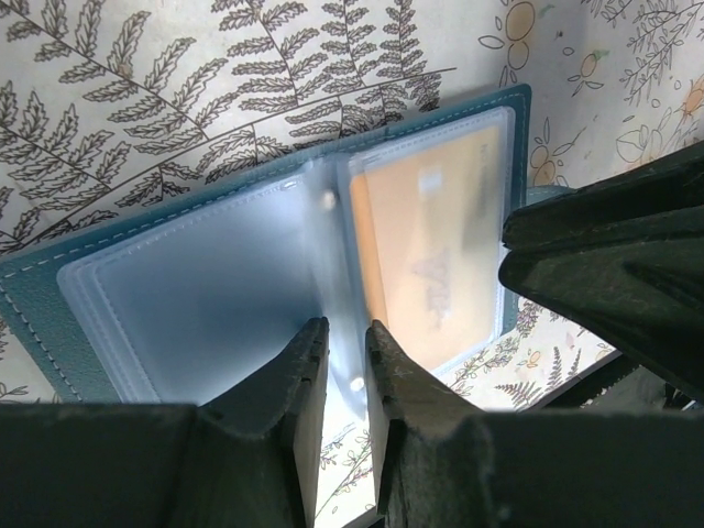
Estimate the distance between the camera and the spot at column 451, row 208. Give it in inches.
6.0 inches
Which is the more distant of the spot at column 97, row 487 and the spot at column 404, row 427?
the spot at column 404, row 427
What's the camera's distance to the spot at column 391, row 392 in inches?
3.4 inches
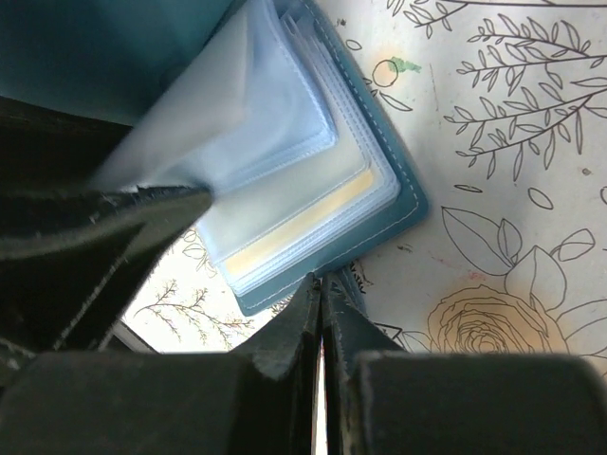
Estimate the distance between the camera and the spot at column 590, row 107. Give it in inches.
3.6 inches
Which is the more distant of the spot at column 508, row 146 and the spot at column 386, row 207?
the spot at column 386, row 207
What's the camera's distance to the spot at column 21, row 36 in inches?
5.4 inches
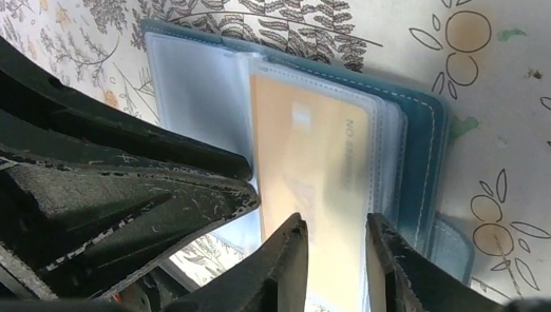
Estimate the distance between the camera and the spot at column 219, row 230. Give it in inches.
9.9 inches
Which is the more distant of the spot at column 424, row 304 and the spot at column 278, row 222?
the spot at column 278, row 222
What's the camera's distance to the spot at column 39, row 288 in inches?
6.4 inches
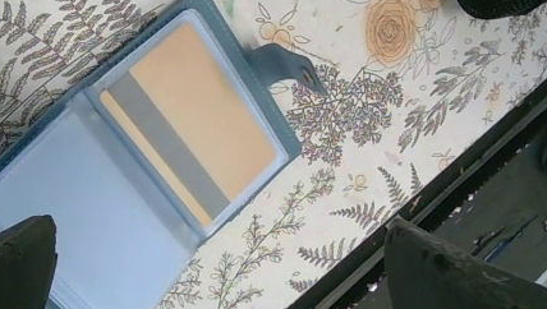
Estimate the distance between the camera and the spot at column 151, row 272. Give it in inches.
9.7 inches
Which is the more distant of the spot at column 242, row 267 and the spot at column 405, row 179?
the spot at column 405, row 179
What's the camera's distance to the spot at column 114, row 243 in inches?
9.2 inches
